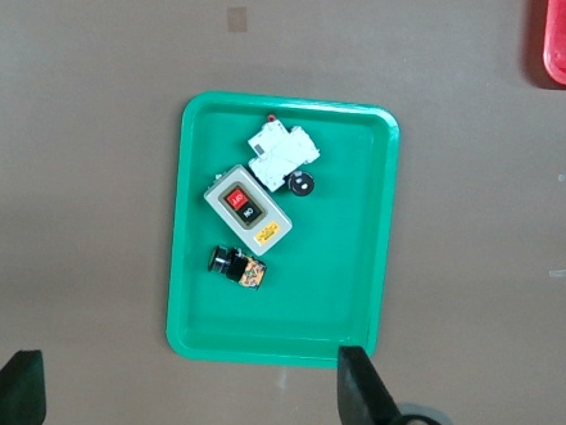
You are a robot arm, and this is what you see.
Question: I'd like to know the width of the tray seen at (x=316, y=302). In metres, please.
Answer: 0.262

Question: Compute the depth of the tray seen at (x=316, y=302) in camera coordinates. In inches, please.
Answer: 25.2

